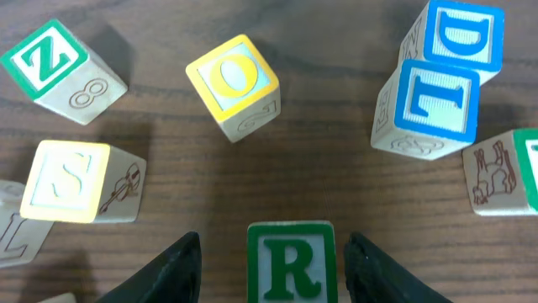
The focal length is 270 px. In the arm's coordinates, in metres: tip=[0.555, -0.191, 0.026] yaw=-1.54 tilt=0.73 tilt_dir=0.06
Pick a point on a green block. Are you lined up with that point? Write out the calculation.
Green block: at (292, 252)
Going straight down, the gripper lands at: (268, 248)
Error right in the picture ≈ 0.008 m
Error up in the picture ≈ 0.000 m
Picture right, in the arm's axes = (cos(yaw), sin(yaw)) = (cos(-1.54), sin(-1.54)) = (0.031, -1.000)
Picture up, in the arm's axes = (-sin(yaw), cos(yaw)) = (1.000, 0.031)
Move = error right * picture right + error up * picture up = 0.008 * (0.031, -1.000) + 0.000 * (1.000, 0.031) = (0.000, -0.008) m
New position = tip + move = (0.555, -0.191) + (0.000, -0.008) = (0.555, -0.199) m
Length of the move = sqrt(0.000^2 + (-0.008)^2) = 0.008 m
Lined up (within 0.02 m)? 0.008 < 0.02, so yes
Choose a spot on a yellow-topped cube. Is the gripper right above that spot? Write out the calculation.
Yellow-topped cube: at (232, 76)
Going straight down, the gripper lands at: (268, 248)
Error right in the picture ≈ -0.015 m
Error up in the picture ≈ 0.064 m
Picture right, in the arm's axes = (cos(yaw), sin(yaw)) = (cos(-1.54), sin(-1.54)) = (0.031, -1.000)
Picture up, in the arm's axes = (-sin(yaw), cos(yaw)) = (1.000, 0.031)
Move = error right * picture right + error up * picture up = -0.015 * (0.031, -1.000) + 0.064 * (1.000, 0.031) = (0.064, 0.017) m
New position = tip + move = (0.555, -0.191) + (0.064, 0.017) = (0.619, -0.174) m
Length of the move = sqrt(0.064^2 + 0.017^2) = 0.066 m
Lined up (within 0.02 m)? 0.066 >= 0.02, so no
